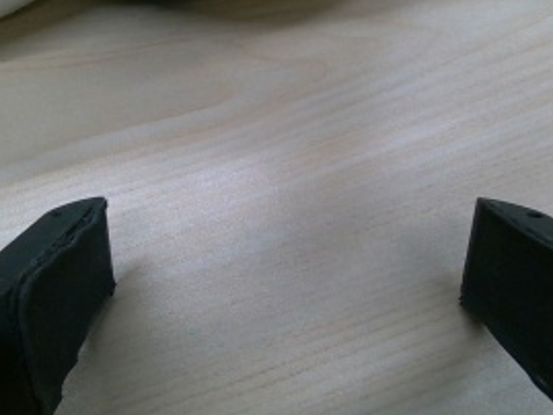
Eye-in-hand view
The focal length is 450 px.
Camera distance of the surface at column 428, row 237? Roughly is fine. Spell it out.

Eleven centimetres.

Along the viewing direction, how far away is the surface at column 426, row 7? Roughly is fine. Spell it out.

Fifteen centimetres.

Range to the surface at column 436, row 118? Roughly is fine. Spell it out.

Thirteen centimetres.

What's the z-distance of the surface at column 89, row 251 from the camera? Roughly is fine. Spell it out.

Eight centimetres.

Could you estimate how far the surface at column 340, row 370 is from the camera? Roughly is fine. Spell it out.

Ten centimetres.

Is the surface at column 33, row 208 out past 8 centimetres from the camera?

Yep.

